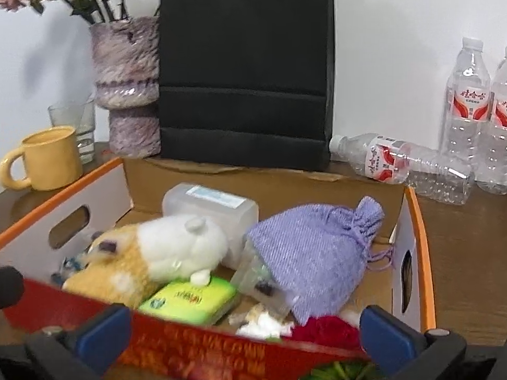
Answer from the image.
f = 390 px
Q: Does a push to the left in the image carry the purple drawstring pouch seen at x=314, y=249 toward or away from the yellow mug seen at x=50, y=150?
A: toward
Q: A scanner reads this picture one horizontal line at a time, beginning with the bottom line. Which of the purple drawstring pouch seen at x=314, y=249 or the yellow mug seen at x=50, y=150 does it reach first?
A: the purple drawstring pouch
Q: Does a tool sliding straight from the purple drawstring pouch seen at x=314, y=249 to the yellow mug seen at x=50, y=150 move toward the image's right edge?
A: no
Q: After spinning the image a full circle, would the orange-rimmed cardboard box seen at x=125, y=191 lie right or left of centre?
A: left
